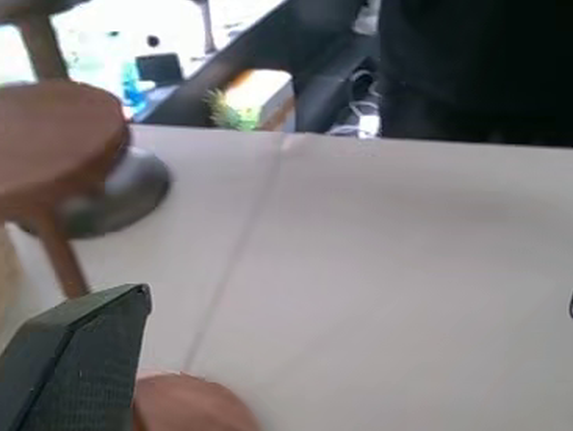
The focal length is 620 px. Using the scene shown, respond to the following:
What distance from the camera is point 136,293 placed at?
0.098m

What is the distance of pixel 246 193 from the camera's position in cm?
64.7

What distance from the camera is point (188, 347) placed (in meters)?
0.475

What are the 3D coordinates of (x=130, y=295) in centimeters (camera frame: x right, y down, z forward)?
(-2.4, 1.2, 9.5)

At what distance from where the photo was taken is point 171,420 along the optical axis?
0.410m

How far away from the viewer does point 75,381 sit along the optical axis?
7.3 cm

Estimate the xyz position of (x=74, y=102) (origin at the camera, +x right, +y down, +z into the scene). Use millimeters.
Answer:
(-91, -48, 273)

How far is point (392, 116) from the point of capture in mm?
973

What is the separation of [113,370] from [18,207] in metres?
0.158

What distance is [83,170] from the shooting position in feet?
0.775

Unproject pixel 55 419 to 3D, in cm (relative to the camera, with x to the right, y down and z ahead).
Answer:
(-2.6, 2.3, 6.8)

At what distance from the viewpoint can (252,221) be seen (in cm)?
60.3

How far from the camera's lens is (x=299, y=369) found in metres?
0.448

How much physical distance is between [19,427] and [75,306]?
0.028 metres
